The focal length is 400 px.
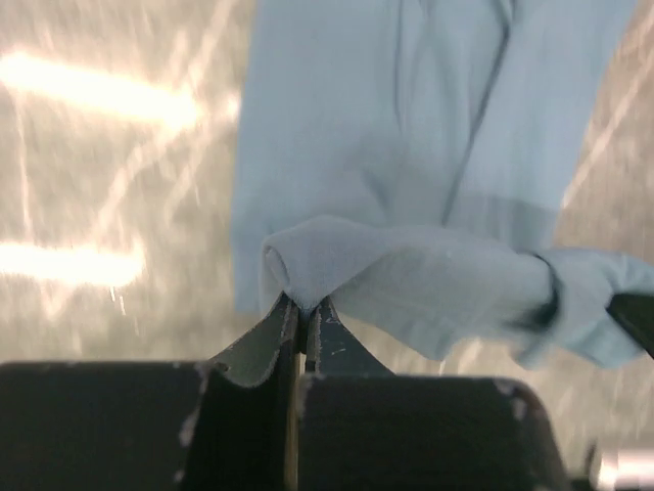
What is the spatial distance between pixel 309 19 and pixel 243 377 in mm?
240

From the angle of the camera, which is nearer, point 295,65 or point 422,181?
point 295,65

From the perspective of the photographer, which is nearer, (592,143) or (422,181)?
(422,181)

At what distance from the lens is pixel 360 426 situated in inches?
1.19

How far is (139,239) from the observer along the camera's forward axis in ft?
0.79

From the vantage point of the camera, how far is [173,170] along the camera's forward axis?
0.24m

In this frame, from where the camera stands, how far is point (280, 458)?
66 mm

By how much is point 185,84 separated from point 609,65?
12.84 inches

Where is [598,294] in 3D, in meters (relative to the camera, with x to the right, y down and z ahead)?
(0.160, 0.027, 0.231)

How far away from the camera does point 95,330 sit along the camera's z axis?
0.24 metres

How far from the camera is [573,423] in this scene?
0.38 m

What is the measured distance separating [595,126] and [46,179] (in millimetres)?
396

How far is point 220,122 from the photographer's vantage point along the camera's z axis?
0.24m

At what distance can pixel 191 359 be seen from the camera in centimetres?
26.5

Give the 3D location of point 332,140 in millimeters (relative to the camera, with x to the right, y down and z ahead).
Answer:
(5, -70, 262)

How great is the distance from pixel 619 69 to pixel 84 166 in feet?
1.32

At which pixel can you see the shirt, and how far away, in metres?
(388, 123), 0.268 metres

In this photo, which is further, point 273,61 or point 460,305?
point 273,61
